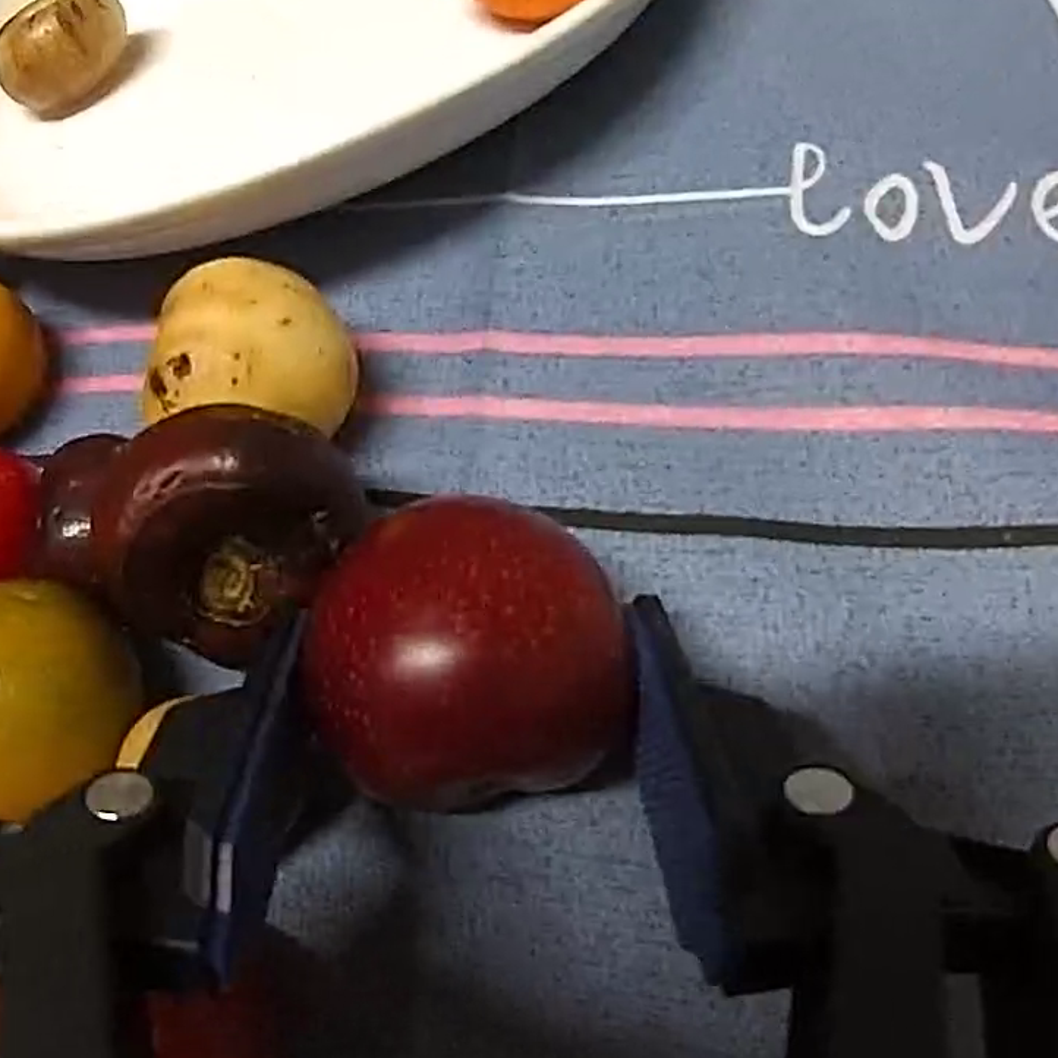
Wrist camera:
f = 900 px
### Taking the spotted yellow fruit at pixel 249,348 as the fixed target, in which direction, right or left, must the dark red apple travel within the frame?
Left.

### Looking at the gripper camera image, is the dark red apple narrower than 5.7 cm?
Yes.

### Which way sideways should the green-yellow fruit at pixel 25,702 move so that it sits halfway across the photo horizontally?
Right.

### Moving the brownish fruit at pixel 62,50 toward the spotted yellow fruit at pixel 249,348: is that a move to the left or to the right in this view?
Right.

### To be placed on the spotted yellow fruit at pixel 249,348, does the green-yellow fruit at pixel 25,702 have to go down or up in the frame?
Up.

